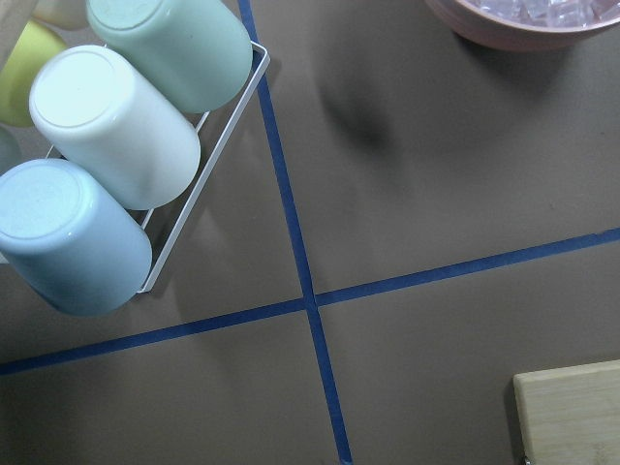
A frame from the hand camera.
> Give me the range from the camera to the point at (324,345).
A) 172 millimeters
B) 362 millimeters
B
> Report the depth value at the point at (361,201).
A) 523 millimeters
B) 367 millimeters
B
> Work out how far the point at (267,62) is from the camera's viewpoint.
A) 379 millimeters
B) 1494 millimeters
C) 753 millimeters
A
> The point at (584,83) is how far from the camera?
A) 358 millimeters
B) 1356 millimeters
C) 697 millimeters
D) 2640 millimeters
A
